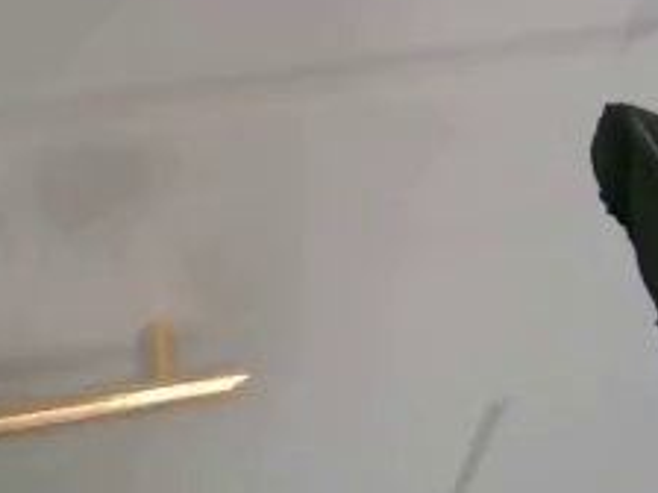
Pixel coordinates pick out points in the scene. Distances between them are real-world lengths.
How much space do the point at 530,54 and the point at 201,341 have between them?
142 millimetres

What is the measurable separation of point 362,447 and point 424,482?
0.06 metres

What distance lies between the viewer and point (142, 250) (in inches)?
11.13

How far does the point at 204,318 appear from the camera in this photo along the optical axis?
317 mm

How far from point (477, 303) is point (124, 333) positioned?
0.13 meters

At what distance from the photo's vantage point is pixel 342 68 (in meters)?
0.25

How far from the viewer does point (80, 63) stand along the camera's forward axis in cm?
22.3

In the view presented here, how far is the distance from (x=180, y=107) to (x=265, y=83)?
23 millimetres

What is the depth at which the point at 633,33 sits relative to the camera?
275 mm

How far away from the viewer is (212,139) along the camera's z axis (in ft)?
0.84

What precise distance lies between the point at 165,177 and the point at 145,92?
0.03m

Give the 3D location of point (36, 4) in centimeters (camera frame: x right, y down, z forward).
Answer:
(-6.6, -5.5, 20.7)

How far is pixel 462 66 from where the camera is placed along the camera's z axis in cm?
26.4

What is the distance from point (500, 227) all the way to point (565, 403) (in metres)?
0.14

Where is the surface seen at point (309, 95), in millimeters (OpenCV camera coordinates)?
(-6, -40, 255)

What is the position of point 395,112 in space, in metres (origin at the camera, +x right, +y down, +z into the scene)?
(0.017, -0.037, 0.271)

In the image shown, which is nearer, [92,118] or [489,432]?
[92,118]

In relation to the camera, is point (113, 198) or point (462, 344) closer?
point (113, 198)

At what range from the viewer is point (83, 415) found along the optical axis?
335 mm

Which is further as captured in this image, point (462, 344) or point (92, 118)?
point (462, 344)

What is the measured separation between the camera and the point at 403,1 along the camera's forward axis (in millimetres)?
240
